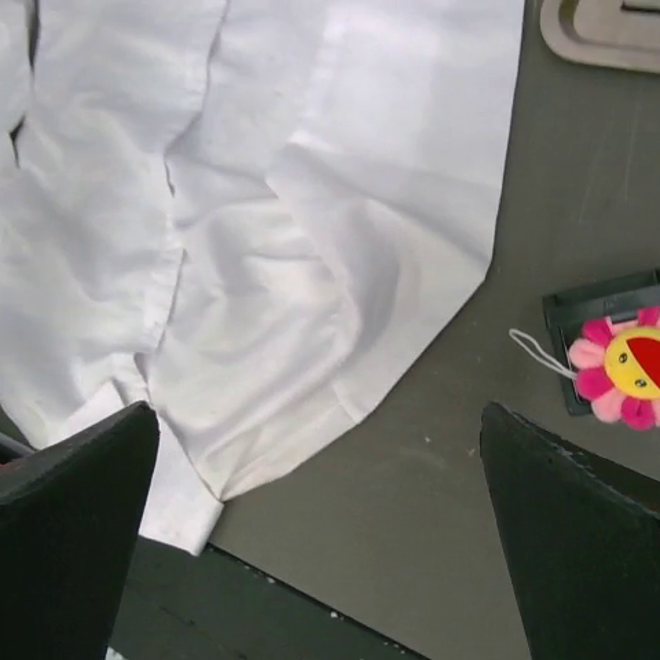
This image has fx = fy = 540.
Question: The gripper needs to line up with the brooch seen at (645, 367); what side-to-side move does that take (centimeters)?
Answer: I'd say 17.1 centimeters right.

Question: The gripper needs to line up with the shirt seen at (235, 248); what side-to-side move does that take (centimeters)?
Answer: I'd say 6.9 centimeters left.

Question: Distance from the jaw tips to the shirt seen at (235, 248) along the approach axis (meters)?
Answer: 0.238 meters from the fingertips.

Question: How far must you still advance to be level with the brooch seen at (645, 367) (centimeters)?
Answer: The brooch seen at (645, 367): 8.8 centimeters.

